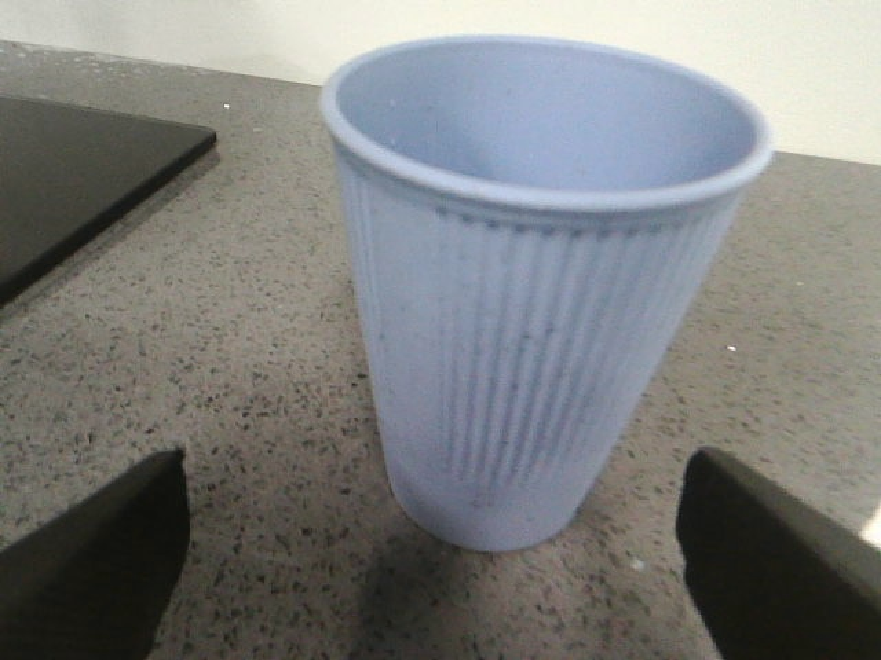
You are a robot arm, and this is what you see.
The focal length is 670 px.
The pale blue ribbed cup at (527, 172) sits 74 mm from the gripper's fingertips.
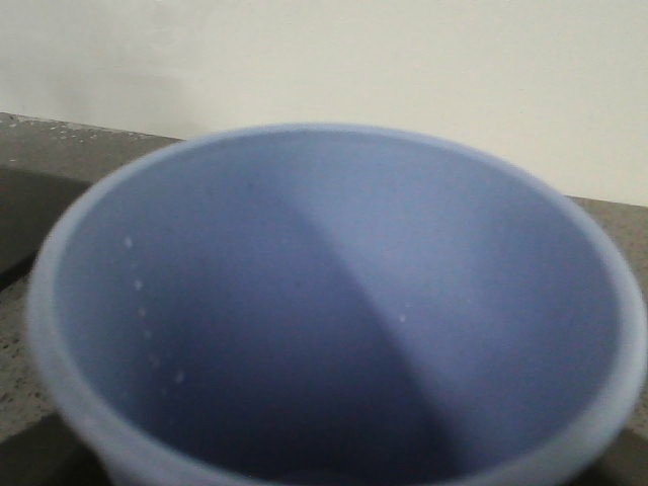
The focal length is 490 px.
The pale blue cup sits 18 mm from the gripper's fingertips.
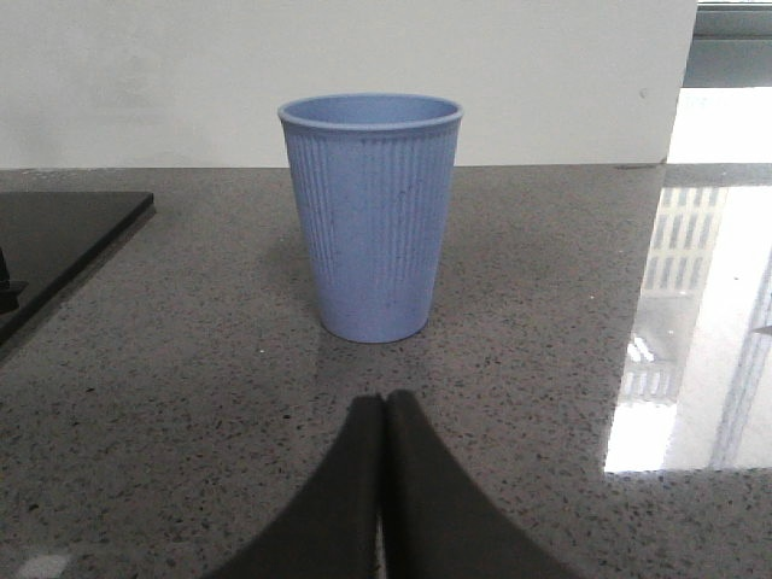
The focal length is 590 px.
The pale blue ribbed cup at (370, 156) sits 138 mm from the gripper's fingertips.
